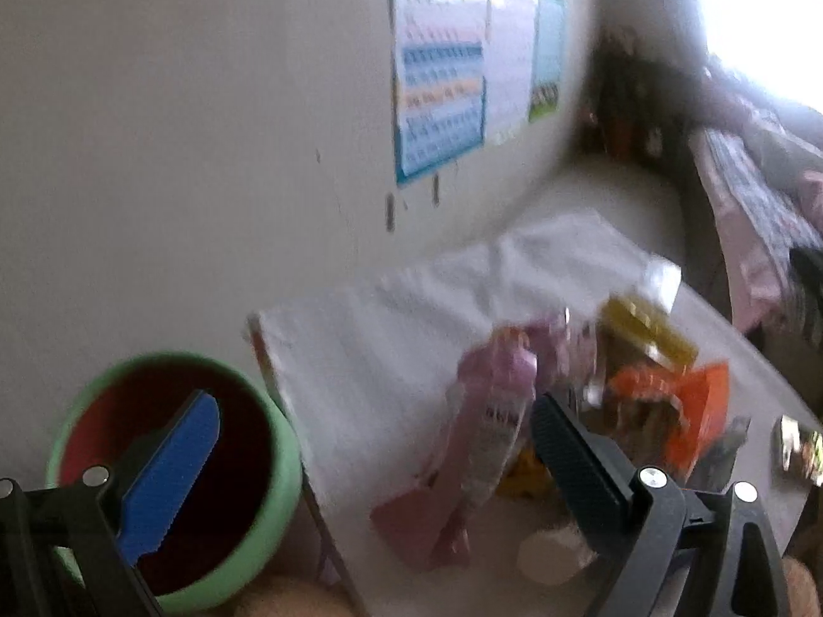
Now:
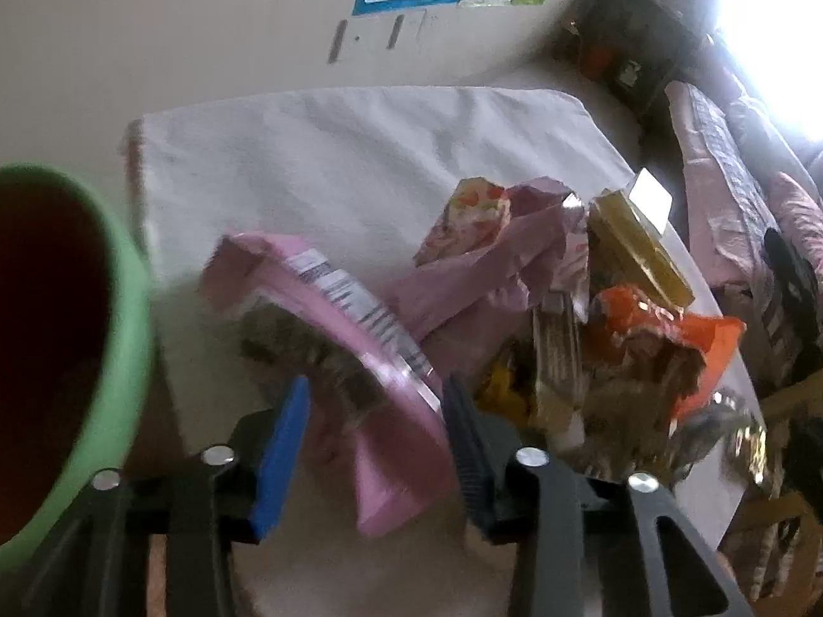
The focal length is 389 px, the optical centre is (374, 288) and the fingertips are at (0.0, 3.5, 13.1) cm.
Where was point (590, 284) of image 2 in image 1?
[606, 374]
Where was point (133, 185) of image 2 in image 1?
[264, 365]
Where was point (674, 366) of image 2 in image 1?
[652, 419]
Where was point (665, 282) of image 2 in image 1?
[670, 352]
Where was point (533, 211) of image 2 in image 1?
[536, 340]
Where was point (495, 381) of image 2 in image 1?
[526, 460]
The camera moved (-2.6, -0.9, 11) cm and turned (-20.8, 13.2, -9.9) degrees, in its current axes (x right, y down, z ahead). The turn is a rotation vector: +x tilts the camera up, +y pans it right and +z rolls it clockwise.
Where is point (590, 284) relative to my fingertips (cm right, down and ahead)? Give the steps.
Same point in image 1: (606, 374)
Lens distortion: too large to triangulate
Estimated depth ≈ 26.0 cm
Right of the camera ≈ 16.2 cm
Down from the camera ≈ -0.3 cm
From the fingertips = (right, down, depth) − fingertips = (16.2, -0.3, 26.0) − (0.0, 3.5, 13.1) = (16.2, -3.8, 12.9) cm
Between the fingers? no
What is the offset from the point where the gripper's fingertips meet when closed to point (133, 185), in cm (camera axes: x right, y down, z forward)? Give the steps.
Same point in image 1: (264, 365)
Lens distortion: too large to triangulate
Estimated depth ≈ 21.3 cm
Right of the camera ≈ -15.9 cm
Down from the camera ≈ -6.8 cm
From the fingertips = (right, down, depth) − fingertips = (-15.9, -6.8, 21.3) − (0.0, 3.5, 13.1) = (-15.9, -10.3, 8.2) cm
Between the fingers? no
